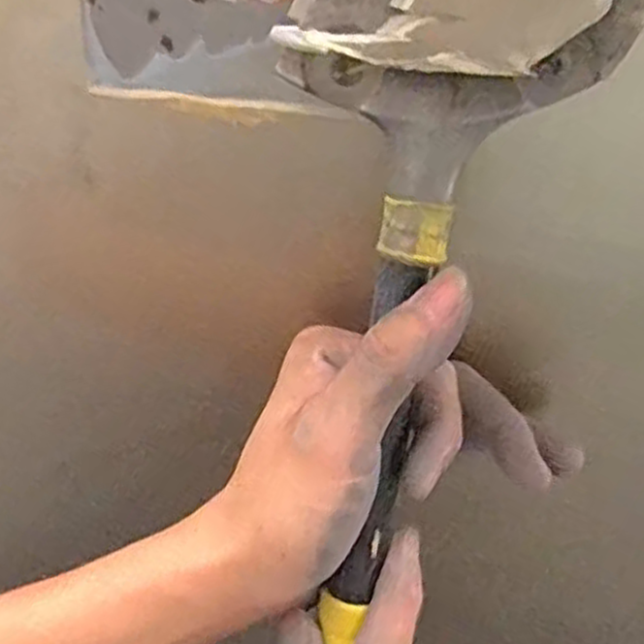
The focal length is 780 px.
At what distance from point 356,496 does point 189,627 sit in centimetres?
7.7

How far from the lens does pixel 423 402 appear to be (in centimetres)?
25.9

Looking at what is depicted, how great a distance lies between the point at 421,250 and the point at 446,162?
27 millimetres

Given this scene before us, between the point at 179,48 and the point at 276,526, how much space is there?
15.4 cm

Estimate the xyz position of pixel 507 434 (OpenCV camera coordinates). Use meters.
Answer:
(0.065, 0.040, 0.265)

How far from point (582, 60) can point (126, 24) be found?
141 mm

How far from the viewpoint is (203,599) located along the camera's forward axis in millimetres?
252

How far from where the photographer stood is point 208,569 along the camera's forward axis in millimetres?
250

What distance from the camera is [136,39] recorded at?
0.255 m

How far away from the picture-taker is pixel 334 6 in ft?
0.774

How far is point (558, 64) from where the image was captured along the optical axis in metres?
0.227

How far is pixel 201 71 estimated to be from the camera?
257 mm

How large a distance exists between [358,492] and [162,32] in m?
0.156

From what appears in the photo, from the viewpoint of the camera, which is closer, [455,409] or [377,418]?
[377,418]

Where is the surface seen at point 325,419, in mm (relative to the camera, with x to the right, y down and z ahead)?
(1, 30, 232)

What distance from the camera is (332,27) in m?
0.236

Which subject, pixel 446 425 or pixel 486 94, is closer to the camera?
pixel 486 94

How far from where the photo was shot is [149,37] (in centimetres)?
25.4

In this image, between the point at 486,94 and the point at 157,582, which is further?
the point at 157,582

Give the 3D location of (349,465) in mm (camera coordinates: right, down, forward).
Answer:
(8, 43, 230)

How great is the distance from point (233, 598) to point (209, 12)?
0.614 feet
